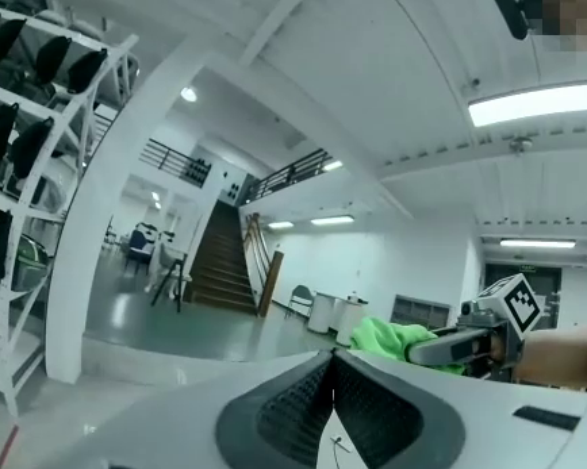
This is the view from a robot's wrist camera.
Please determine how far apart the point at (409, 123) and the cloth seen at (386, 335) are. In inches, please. 86.2 inches
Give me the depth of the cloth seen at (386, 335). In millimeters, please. 200 millimeters
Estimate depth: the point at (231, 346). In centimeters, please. 189.0 centimeters
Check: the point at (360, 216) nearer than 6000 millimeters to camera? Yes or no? yes
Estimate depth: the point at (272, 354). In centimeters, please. 199.1 centimeters
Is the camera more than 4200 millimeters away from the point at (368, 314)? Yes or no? no
